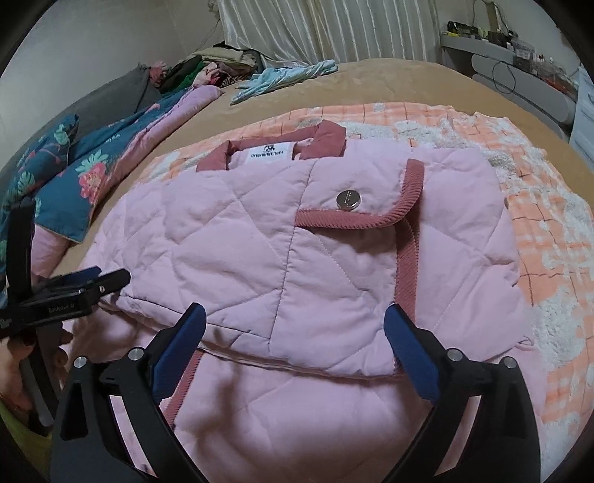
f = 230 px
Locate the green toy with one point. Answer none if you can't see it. none
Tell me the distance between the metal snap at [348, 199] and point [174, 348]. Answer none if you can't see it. About 11.8 cm
